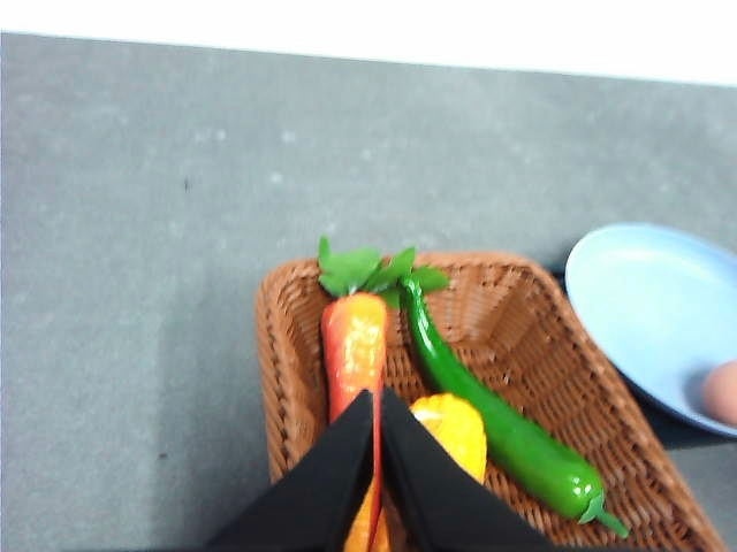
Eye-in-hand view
[INFO] range to the point at (529, 199): 53.4 centimetres.
[INFO] the point at (275, 265) ↔ the point at (529, 199) distance: 27.3 centimetres.
[INFO] closer one (the point at (275, 265), the point at (508, 154)): The point at (275, 265).
[INFO] sensor-to-point at (571, 383) distance: 31.6 centimetres.
[INFO] camera range to the point at (688, 312): 44.2 centimetres.
[INFO] the point at (169, 524) observed depth: 26.8 centimetres.
[INFO] distance camera to the point at (189, 490): 28.2 centimetres.
[INFO] true distance the point at (688, 312) to the point at (508, 154): 25.2 centimetres.
